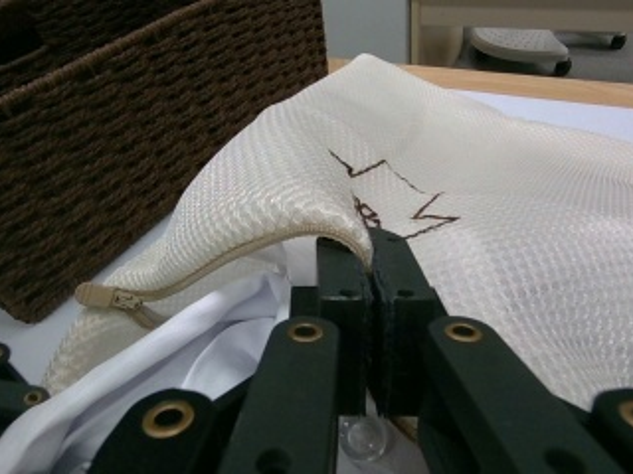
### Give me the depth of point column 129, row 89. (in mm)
271 mm

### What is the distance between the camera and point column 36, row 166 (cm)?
24 cm

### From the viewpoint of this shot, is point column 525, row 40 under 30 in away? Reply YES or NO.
NO

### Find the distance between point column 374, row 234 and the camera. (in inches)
5 in

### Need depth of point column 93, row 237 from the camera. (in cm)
28 cm

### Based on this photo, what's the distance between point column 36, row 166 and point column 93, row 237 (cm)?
6 cm

